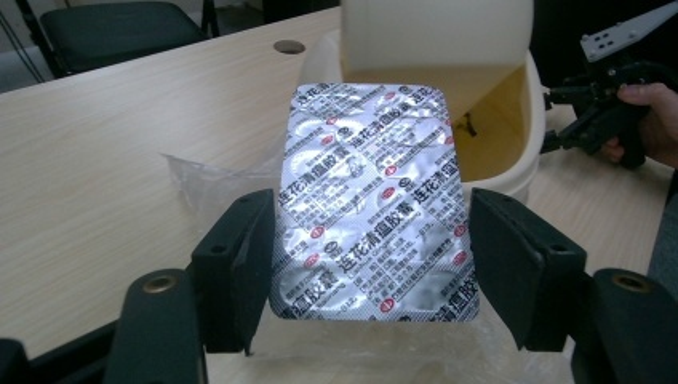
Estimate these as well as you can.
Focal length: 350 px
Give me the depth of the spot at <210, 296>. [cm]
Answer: 6.8 cm
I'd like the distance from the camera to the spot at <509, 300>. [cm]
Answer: 7.8 cm
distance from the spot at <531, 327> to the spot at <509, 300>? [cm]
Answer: 0.8 cm
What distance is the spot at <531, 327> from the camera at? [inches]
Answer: 2.8 in
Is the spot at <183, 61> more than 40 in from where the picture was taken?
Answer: no
